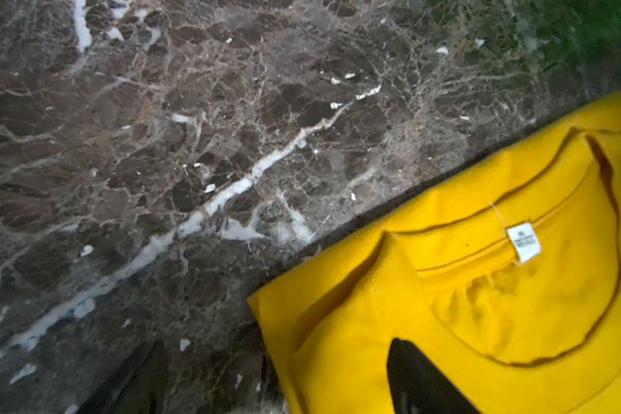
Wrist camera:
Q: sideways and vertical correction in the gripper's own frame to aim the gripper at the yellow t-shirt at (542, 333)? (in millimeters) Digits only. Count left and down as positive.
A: [-133, 44]
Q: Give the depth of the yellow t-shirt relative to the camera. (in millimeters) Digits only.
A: 152
